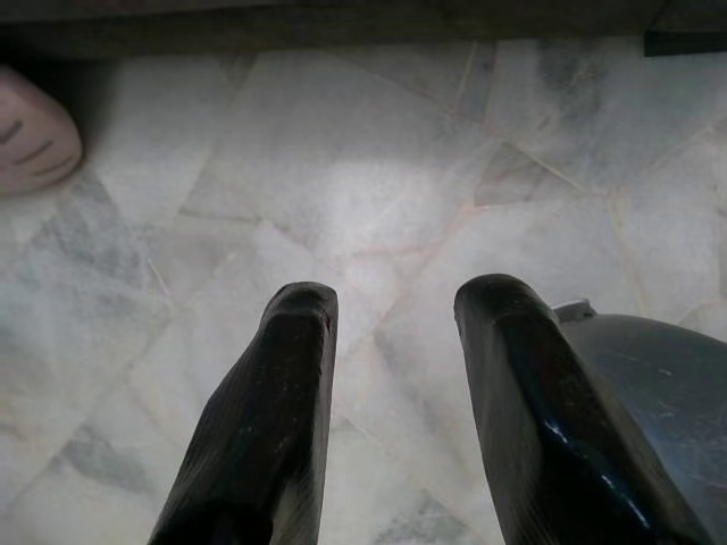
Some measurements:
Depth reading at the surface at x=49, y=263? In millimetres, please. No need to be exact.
835
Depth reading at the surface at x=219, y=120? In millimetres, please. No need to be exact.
765
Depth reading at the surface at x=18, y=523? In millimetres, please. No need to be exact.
852
